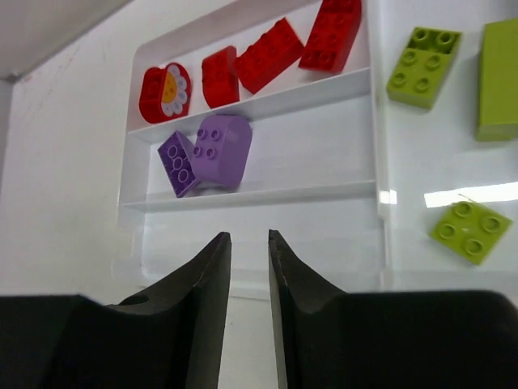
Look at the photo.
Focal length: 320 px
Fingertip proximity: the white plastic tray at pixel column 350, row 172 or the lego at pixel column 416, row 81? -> The white plastic tray
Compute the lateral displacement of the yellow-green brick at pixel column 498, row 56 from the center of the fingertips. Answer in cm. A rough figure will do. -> Right 14 centimeters
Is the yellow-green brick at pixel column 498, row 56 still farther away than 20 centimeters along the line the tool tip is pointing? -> Nope
